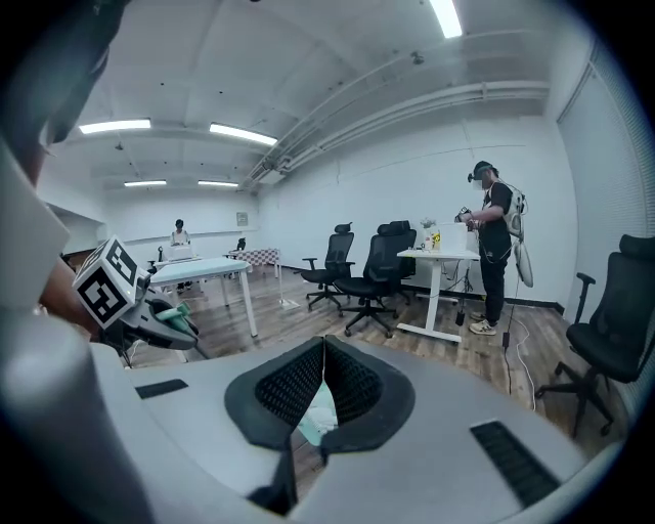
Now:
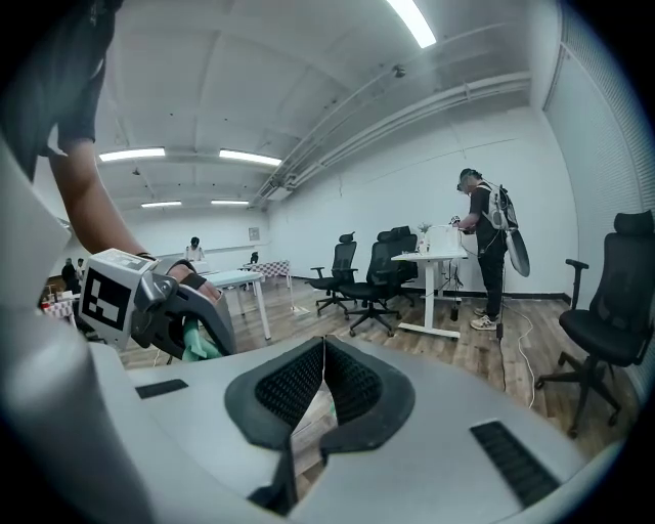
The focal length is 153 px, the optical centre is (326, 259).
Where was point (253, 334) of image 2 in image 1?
[238, 329]
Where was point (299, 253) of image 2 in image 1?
[290, 241]
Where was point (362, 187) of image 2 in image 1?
[362, 176]
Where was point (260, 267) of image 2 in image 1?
[247, 255]
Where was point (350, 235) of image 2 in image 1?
[347, 226]
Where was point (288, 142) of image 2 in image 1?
[285, 121]
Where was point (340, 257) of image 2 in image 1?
[335, 248]
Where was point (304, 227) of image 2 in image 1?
[296, 214]
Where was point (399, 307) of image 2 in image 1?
[395, 305]
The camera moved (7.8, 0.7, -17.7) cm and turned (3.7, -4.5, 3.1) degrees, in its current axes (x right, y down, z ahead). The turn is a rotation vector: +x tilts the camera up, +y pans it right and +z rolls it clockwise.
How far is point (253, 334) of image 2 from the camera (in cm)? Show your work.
In image 1: (238, 329)
Lens distortion: too large to triangulate
Estimated depth ≈ 169.1 cm
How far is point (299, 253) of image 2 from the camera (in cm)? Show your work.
In image 1: (290, 241)
Lens distortion: small
Without the rotation = (290, 241) rotated by (-3.7, 4.5, -3.1) degrees = (302, 253)
Disparity in x = 302 - 299 = 3 px, too small to triangulate
Estimated depth ≈ 477.6 cm
